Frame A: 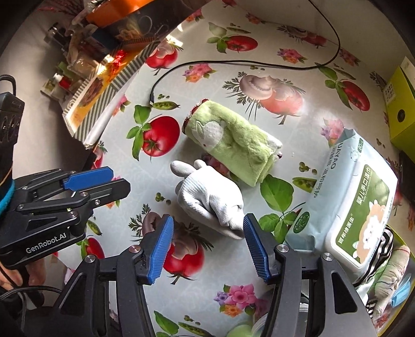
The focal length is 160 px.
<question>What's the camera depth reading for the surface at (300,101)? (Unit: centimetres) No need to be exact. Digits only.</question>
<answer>18</answer>
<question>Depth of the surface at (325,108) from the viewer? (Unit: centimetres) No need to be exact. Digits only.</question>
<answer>17</answer>
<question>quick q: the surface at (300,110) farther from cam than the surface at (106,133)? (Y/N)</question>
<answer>N.</answer>
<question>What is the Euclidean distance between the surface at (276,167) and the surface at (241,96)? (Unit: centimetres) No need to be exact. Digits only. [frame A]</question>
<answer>12</answer>
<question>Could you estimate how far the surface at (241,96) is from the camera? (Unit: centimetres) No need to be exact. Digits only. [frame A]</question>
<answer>21</answer>
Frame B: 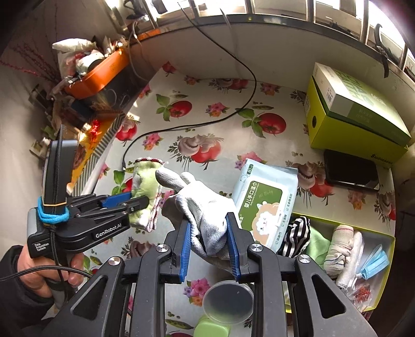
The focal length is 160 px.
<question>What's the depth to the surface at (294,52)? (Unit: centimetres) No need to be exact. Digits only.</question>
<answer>25</answer>
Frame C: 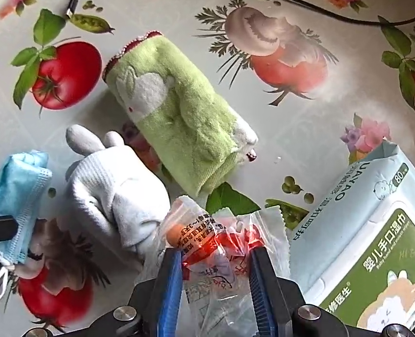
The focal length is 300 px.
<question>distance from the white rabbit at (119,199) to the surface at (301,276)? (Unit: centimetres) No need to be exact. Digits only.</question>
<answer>10</answer>
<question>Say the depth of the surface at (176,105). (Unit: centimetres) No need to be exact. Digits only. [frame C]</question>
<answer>18</answer>
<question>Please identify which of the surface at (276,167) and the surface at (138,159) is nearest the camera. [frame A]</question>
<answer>surface at (276,167)</answer>
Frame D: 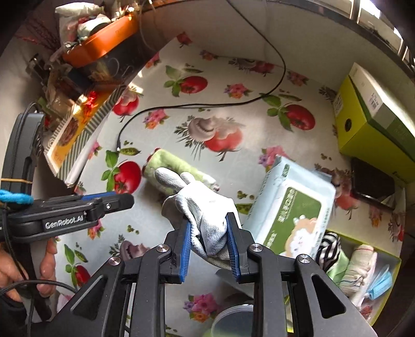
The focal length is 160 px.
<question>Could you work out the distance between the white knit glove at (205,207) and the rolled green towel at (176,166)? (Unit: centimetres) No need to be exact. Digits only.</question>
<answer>12</answer>
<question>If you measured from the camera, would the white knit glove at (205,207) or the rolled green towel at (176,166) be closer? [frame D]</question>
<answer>white knit glove</answer>
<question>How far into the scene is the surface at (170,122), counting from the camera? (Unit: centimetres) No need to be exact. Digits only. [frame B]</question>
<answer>40</answer>
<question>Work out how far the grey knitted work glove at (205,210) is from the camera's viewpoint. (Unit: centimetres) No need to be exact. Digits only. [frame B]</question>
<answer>11</answer>
